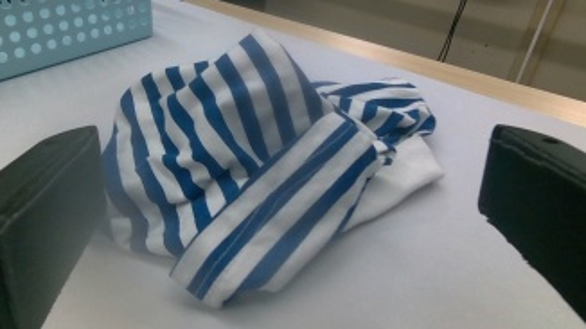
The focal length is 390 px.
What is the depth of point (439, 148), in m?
0.281
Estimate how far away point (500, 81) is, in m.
0.429
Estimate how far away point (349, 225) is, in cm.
21.4
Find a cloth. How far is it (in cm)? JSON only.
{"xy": [254, 168], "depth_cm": 20.9}
